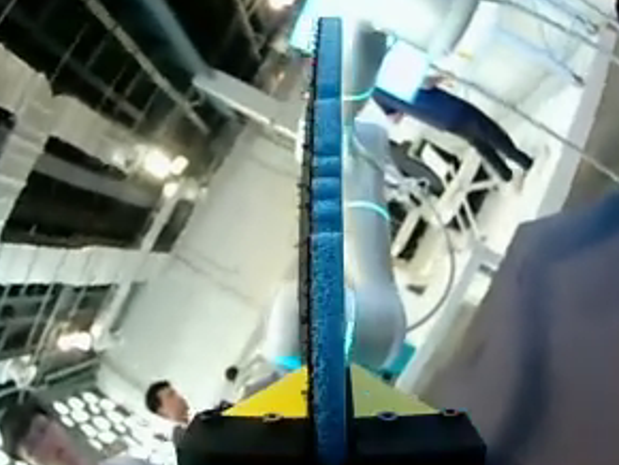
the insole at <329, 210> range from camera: 9 centimeters
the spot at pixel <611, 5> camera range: 224 centimeters
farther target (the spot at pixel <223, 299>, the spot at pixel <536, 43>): the spot at pixel <223, 299>
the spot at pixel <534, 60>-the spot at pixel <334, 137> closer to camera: the spot at pixel <334, 137>
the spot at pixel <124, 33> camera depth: 529 centimeters
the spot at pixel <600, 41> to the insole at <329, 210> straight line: 355 centimeters
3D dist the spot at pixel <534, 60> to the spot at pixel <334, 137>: 373 centimeters
